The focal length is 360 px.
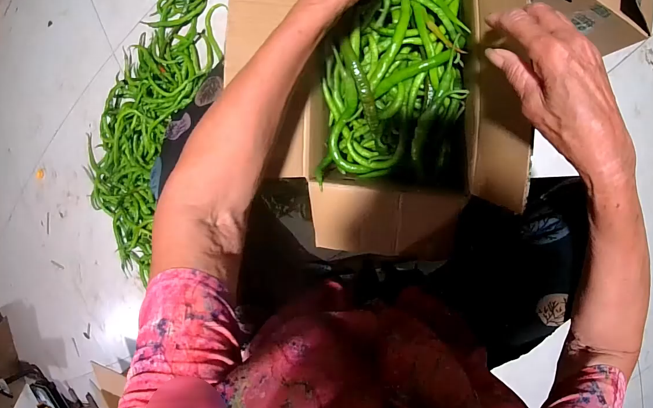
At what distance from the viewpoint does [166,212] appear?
10.82 inches

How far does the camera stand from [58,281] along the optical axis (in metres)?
1.114

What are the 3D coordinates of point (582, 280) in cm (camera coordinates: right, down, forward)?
(22.4, 7.1, 25.1)

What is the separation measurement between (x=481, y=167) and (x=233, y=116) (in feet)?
0.841

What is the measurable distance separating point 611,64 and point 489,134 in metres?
0.550

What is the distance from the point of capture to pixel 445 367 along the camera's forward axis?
0.300 m

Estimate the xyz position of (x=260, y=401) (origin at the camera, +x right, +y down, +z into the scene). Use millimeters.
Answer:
(-48, 153, 242)

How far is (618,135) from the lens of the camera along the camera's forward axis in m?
0.174

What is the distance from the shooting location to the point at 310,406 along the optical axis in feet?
0.826

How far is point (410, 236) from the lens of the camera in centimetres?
42.9

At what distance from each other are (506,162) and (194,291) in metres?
0.292

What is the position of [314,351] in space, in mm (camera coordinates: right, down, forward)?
(-10, 142, 324)

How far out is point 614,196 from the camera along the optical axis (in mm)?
183

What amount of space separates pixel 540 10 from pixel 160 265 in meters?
0.353

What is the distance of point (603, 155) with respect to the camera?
178mm

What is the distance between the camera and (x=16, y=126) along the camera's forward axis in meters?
1.054

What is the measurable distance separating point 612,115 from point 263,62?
273mm
